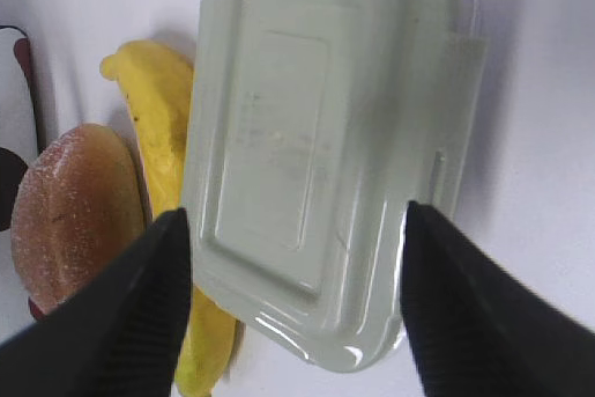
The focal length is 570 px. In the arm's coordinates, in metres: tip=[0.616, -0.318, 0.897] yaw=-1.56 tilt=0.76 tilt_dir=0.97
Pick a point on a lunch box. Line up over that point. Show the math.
Lunch box: at (320, 125)
Going straight down, the gripper lands at: (473, 190)
Error right in the image ≈ -0.027 m
Error up in the image ≈ 0.024 m
Image right, in the arm's axes = (cos(yaw), sin(yaw)) = (cos(-1.56), sin(-1.56)) = (0.011, -1.000)
Image up, in the arm's axes = (-sin(yaw), cos(yaw)) = (1.000, 0.011)
Move = error right * image right + error up * image up = -0.027 * (0.011, -1.000) + 0.024 * (1.000, 0.011) = (0.024, 0.027) m
Goal = tip + move = (0.616, -0.318) + (0.024, 0.027) = (0.640, -0.291) m
Length of the move = sqrt(0.024^2 + 0.027^2) = 0.036 m
Lined up before the move (within 0.02 m)? 0.036 >= 0.02, so no
